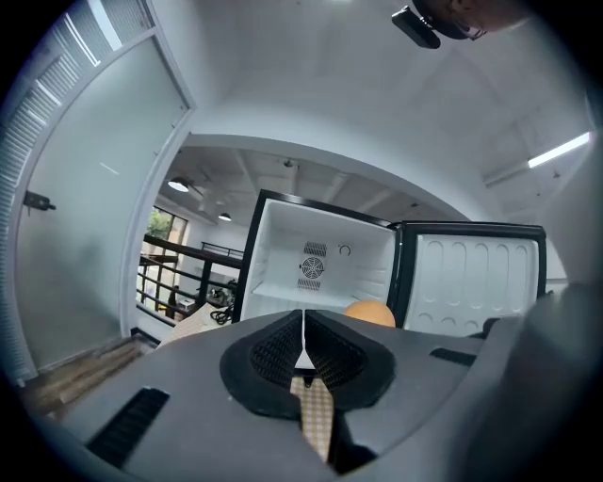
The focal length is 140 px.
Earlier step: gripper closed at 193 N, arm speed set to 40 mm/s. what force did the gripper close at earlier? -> 193 N
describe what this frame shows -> A wide fisheye view from a gripper with black jaws facing an open mini fridge with an orange round object in front of it, in a bright room with a glass door on the left.
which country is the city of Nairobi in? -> Nairobi is in Kenya.
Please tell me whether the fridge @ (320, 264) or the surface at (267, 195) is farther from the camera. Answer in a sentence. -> The fridge @ (320, 264) is more distant.
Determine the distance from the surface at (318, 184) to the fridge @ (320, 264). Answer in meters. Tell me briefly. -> Straight line: 2.8 m.
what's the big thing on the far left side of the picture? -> It's a frosted glass door with a light frame.
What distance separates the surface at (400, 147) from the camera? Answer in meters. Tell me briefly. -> Depth: 1.4 m.
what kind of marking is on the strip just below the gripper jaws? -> It has a small checked grid pattern in tan and pale tones.
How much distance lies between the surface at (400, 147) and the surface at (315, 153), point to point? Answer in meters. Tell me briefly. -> Roughly 1.1 m.
